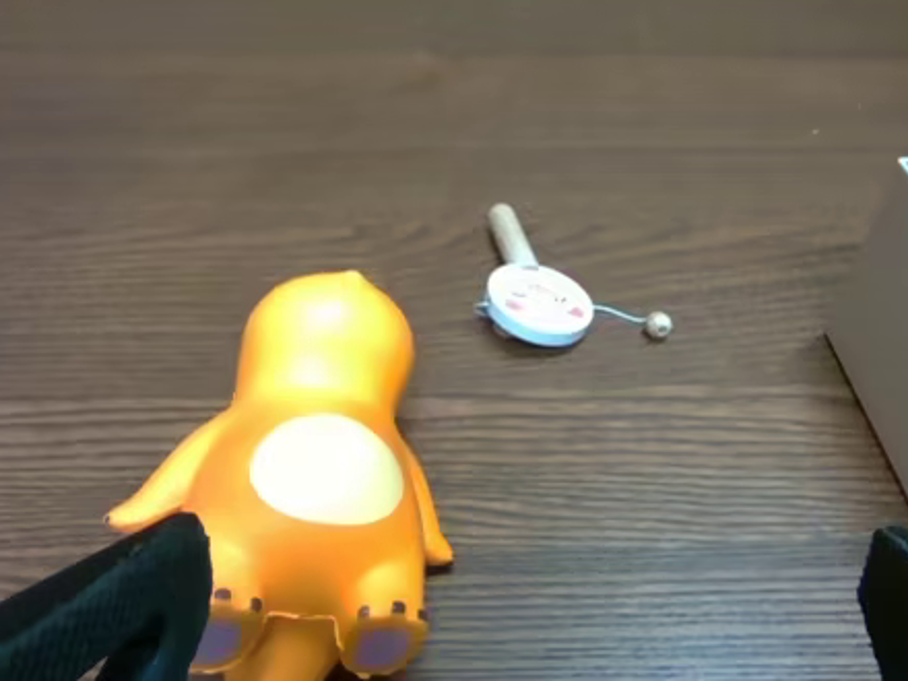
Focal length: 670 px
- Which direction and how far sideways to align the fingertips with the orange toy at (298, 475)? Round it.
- 6 centimeters left.
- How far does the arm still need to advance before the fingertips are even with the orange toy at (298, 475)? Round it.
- Approx. 6 centimeters.
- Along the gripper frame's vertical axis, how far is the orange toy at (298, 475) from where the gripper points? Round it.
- 4 centimeters down.
